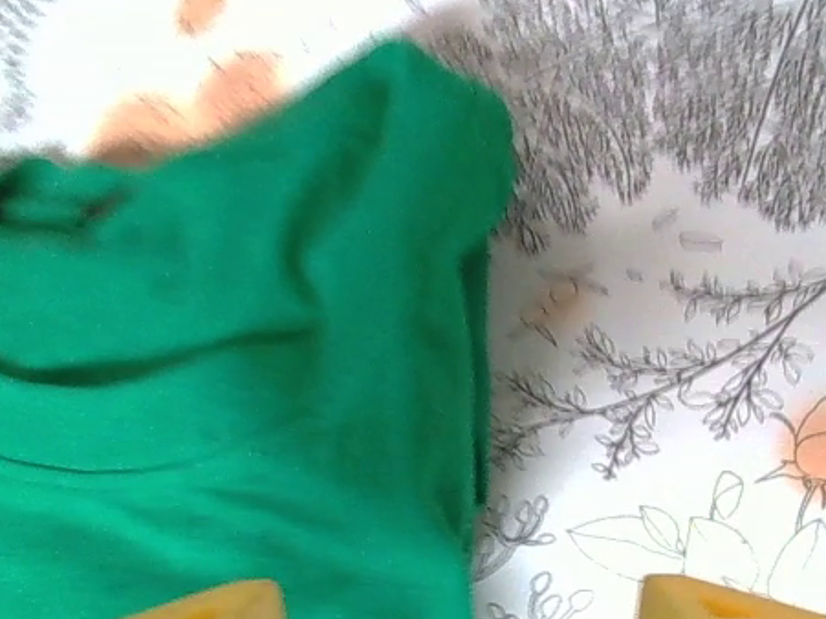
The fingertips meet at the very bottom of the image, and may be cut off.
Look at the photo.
Input: distance gripper fingertips→the t-shirt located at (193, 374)? Roughly is fine.
Output: The Euclidean distance from the gripper fingertips to the t-shirt is 81 millimetres.
